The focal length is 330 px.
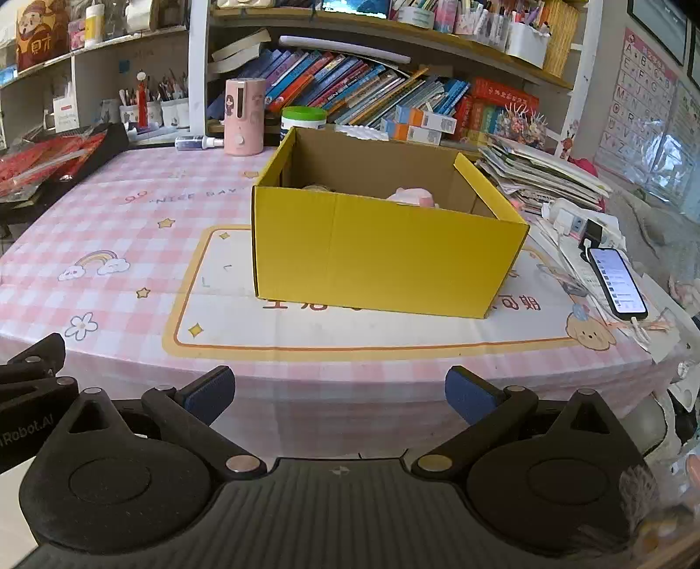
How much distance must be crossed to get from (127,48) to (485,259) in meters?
1.210

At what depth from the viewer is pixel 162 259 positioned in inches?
13.89

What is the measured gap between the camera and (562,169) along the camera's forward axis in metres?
0.553

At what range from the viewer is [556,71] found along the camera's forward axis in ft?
1.948

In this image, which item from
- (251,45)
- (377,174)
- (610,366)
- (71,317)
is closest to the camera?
(71,317)

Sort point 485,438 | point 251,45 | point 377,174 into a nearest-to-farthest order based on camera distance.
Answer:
point 485,438
point 377,174
point 251,45

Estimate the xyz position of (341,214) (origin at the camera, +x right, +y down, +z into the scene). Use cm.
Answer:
(0.3, -6.2, 26.0)

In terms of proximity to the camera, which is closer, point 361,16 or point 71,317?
point 71,317

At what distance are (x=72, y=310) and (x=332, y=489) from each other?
366 mm

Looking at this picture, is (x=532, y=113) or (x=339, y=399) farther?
(x=532, y=113)

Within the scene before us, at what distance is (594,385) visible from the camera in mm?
323

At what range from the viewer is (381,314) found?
328 mm

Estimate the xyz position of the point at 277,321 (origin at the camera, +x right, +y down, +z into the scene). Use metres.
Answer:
(-0.058, 0.029, 0.305)

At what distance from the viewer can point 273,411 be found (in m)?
0.278

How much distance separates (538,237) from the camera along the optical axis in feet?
1.739

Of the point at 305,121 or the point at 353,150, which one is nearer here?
the point at 353,150

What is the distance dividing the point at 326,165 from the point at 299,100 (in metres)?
0.409

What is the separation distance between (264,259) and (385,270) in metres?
0.111

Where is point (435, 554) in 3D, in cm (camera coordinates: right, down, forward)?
(1.4, 3.8, 3.4)

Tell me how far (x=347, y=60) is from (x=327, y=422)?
780 millimetres

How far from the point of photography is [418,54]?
69.3 cm

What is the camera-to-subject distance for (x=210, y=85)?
631mm

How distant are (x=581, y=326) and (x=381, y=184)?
14.02 inches
